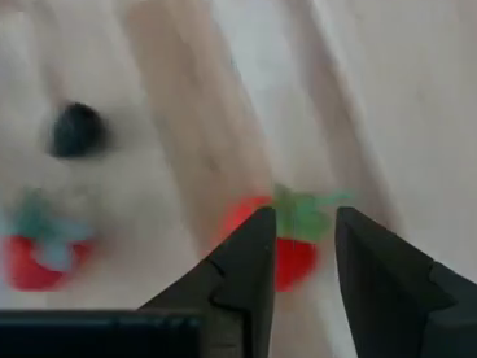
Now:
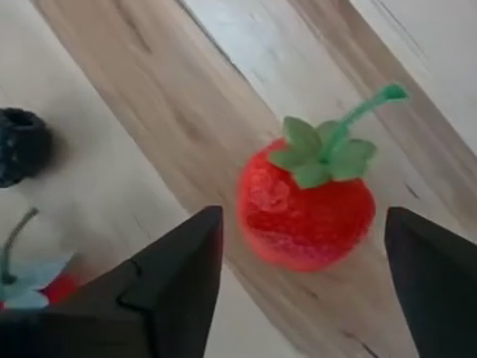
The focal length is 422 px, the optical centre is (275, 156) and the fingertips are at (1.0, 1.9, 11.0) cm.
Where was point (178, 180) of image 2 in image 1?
[187, 194]
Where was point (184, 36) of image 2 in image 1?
[224, 91]
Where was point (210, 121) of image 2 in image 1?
[224, 160]
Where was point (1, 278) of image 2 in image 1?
[39, 225]
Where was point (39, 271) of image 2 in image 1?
[67, 230]
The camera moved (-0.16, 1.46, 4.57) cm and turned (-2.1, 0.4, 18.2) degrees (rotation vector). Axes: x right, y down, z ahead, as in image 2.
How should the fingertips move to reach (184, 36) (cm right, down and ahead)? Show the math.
In image 1: (224, 91)
Lens distortion: small
With the camera's turn undone = (224, 91) rotated by (2.1, -0.4, -18.2) degrees = (200, 95)
Shift in y = 95 - 36 = 59 px
Pixels from centre = 95 - 156 = -61 px
Depth = (focal length × move down - pixels from centre × move ahead) / shift = (422 × 1.46 - (-61) × 4.57) / 59 = (616.12 - (-278.77)) / 59 = 894.89 / 59 = 15.2 cm
Right of the camera = (x - centre x) × depth / focal length = (184 - 275) × 15.2 / 422 = -3.3 cm
Down from the camera = (y - centre y) × depth / focal length = (36 - 156) × 15.2 / 422 = -4.3 cm
From the fingertips = (right, down, depth) - fingertips = (-3.3, -4.3, 15.2) - (1.0, 1.9, 11.0) = (-4.3, -6.2, 4.2) cm
Would closing now pinch that exact spot? no
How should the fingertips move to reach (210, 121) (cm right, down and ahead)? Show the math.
In image 1: (224, 160)
Lens distortion: small
With the camera's turn undone = (224, 160) rotated by (2.1, -0.4, -18.2) degrees = (222, 161)
Shift in y = 161 - 121 = 40 px
Pixels from centre = 161 - 156 = 5 px
Depth = (focal length × move down - pixels from centre × move ahead) / shift = (422 × 1.46 - 5 × 4.57) / 40 = (616.12 - 22.85) / 40 = 593.27 / 40 = 14.8 cm
Right of the camera = (x - centre x) × depth / focal length = (210 - 275) × 14.8 / 422 = -2.3 cm
Down from the camera = (y - centre y) × depth / focal length = (121 - 156) × 14.8 / 422 = -1.2 cm
From the fingertips = (right, down, depth) - fingertips = (-2.3, -1.2, 14.8) - (1.0, 1.9, 11.0) = (-3.3, -3.1, 3.8) cm
Would closing now pinch that exact spot? no
